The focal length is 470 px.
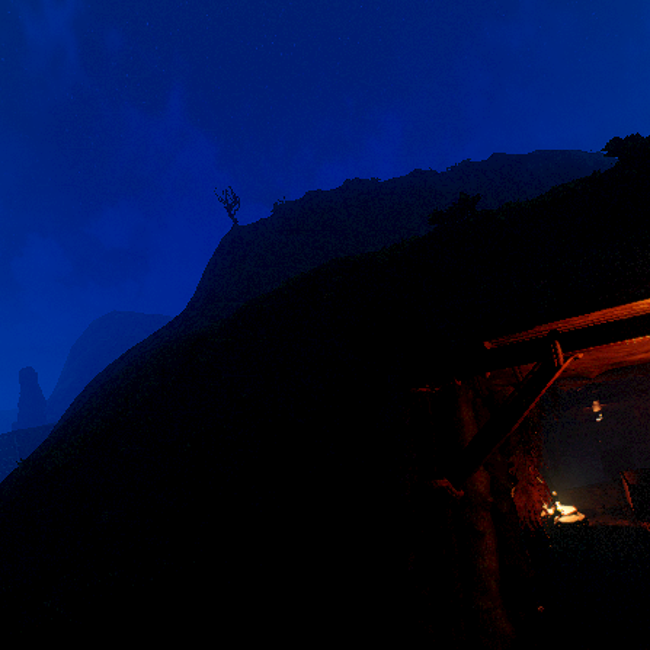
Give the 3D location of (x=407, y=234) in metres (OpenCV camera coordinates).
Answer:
(5.78, -6.14, 32.58)

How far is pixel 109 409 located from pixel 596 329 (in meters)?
15.3

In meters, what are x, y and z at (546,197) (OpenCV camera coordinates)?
(4.71, -2.70, 9.91)

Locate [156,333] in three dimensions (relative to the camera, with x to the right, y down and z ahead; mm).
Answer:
(-12181, 739, 34728)

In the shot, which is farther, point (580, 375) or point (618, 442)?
point (618, 442)

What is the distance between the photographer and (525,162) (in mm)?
40063

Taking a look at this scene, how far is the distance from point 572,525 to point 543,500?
6.15ft

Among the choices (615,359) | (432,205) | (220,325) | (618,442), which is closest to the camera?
(615,359)

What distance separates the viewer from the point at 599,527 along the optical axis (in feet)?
34.9

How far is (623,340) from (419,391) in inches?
69.0

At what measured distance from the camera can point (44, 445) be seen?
17.4 metres

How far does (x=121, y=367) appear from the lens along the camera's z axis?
1144 inches

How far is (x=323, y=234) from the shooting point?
35245mm

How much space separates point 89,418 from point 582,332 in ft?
55.3

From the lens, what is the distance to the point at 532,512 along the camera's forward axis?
761 cm

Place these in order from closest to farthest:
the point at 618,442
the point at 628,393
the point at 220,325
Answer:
the point at 220,325
the point at 628,393
the point at 618,442

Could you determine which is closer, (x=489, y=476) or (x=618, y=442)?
(x=489, y=476)

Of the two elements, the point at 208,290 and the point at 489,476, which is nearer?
the point at 489,476

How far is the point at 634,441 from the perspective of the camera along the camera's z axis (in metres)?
25.2

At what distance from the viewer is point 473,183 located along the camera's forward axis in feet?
124

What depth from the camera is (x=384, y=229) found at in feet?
111

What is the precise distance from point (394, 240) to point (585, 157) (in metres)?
22.5

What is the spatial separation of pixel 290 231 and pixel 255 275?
483 cm
